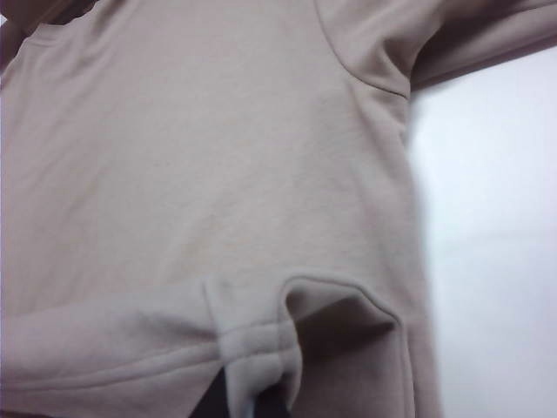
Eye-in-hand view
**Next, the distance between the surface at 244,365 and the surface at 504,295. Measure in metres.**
0.096 m

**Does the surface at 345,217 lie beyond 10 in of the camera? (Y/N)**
N

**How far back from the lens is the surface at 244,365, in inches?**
3.5 in

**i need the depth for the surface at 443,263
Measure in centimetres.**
14.9 cm

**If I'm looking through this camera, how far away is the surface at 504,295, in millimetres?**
135 mm

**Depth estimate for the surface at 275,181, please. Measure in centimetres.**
20.0 cm

